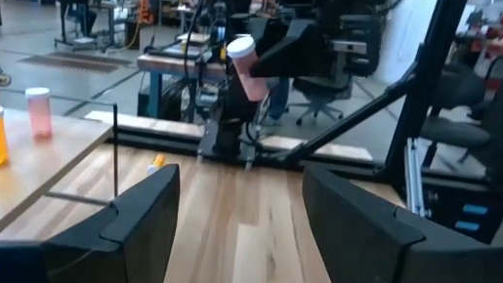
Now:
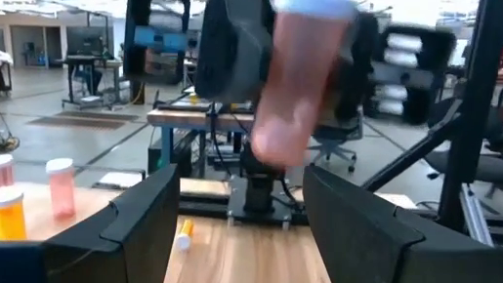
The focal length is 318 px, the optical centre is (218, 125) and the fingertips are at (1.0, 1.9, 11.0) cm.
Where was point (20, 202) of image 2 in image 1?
[1, 118]
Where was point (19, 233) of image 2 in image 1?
[2, 149]
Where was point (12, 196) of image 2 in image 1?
out of view
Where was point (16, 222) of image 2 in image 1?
out of view
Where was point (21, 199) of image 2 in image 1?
[2, 115]
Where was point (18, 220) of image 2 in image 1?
[0, 136]
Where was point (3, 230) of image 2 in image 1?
out of view
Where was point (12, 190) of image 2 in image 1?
out of view
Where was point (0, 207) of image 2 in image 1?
out of view
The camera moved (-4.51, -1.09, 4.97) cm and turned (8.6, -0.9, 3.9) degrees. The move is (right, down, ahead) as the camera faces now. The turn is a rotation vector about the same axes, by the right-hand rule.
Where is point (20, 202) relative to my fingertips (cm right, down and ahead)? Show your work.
Match in image 1: (1, 118)
Lens distortion: small
Corrected for the turn = (1, 118) rotated by (-8.6, 0.9, -3.9) degrees = (7, 180)
Disparity in y = 180 - 202 = -22 px
Pixels from centre = 180 - 125 = 55 px
Depth = (focal length · move down - pixels from centre · move ahead) / disparity = (318 · (-1.09) - 55 · 4.97) / (-22) = (-346.62 - 273.35) / (-22) = -619.97 / (-22) = 28.2 cm
Right of the camera ≈ -17.9 cm
Down from the camera ≈ 6.9 cm
Offset = (right, down, depth) - fingertips = (-17.9, 6.9, 28.2) - (1.0, 1.9, 11.0) = (-18.9, 5.0, 17.2) cm
Between the fingers? no
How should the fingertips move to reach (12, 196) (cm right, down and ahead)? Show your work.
Match in image 1: out of view, so can't triangulate
Depth by eye ≈ 27.2 cm
Right of the camera ≈ -17.9 cm
Down from the camera ≈ 6.2 cm
Offset = (right, down, depth) - fingertips = (-17.9, 6.2, 27.2) - (1.0, 1.9, 11.0) = (-18.9, 4.3, 16.2) cm
Between the fingers? no
